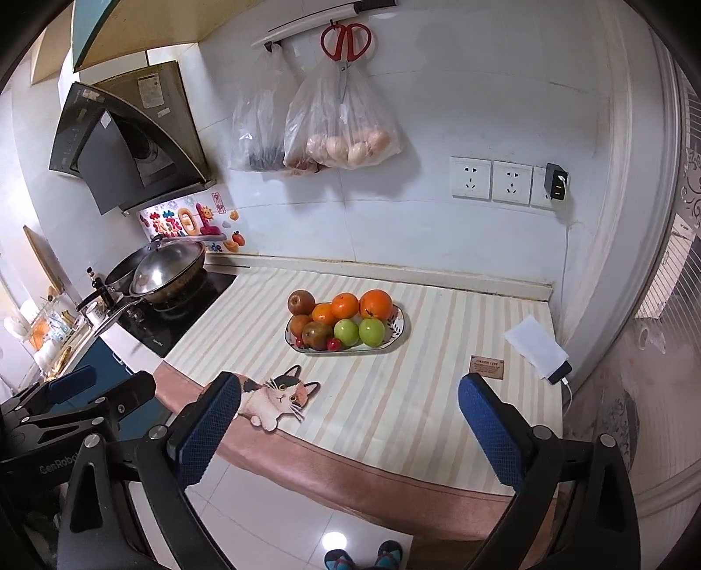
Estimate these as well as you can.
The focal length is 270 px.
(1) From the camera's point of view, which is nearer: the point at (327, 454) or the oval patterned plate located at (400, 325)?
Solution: point at (327, 454)
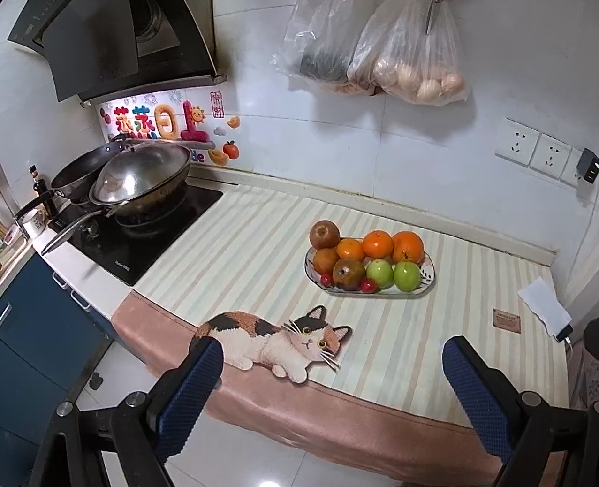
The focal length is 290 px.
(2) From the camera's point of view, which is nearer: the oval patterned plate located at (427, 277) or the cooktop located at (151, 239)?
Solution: oval patterned plate
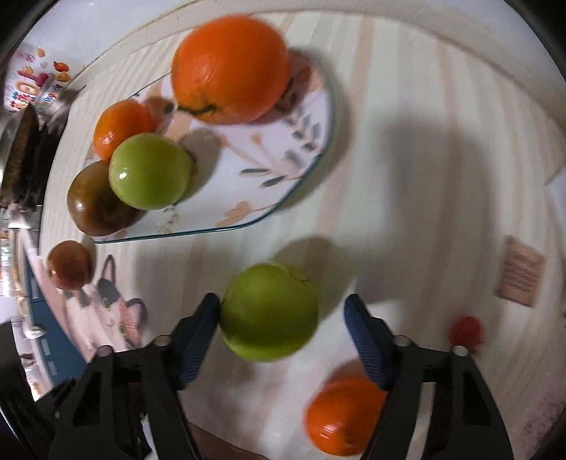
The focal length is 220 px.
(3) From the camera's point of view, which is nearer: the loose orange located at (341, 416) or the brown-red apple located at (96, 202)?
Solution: loose orange
